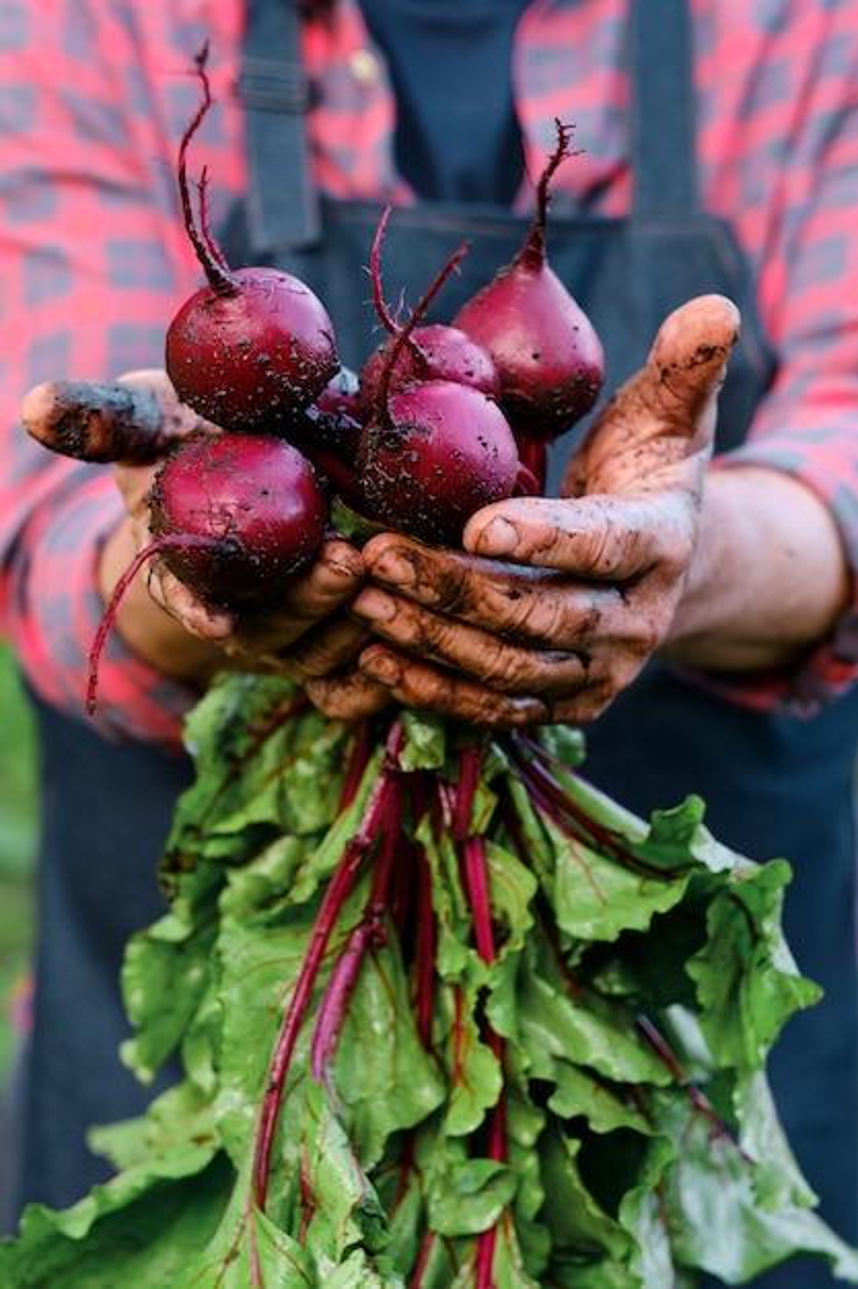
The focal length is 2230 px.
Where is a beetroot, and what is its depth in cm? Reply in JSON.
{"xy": [243, 330], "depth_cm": 69.3}
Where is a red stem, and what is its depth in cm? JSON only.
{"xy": [315, 960], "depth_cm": 75.2}
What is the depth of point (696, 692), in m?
0.97
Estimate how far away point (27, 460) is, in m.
0.94
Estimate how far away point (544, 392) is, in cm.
75.9
